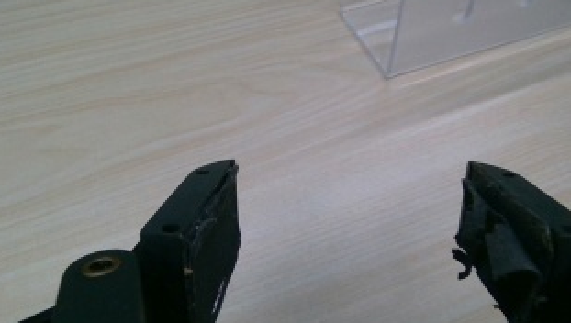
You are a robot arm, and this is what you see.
The distance separating the rack located at 480,13 and the spot at pixel 85,237 is roughly 21.4 centimeters.
In camera coordinates, the rack located at 480,13 has a depth of 19.7 centimeters.
In this photo, of the spot at pixel 235,274 and the spot at pixel 226,98, the one closer to the camera is the spot at pixel 235,274.
